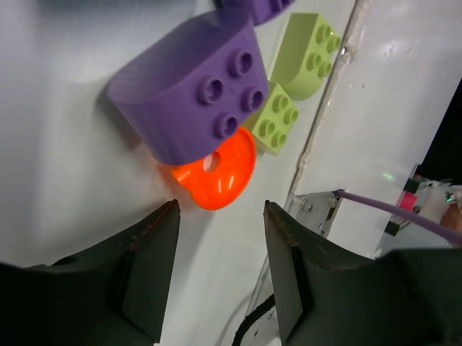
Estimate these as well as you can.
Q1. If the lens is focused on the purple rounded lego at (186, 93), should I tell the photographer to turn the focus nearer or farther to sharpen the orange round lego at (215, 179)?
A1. Farther

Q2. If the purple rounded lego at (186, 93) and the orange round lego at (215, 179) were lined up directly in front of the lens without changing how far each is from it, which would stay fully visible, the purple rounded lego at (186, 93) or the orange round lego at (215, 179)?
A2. The purple rounded lego

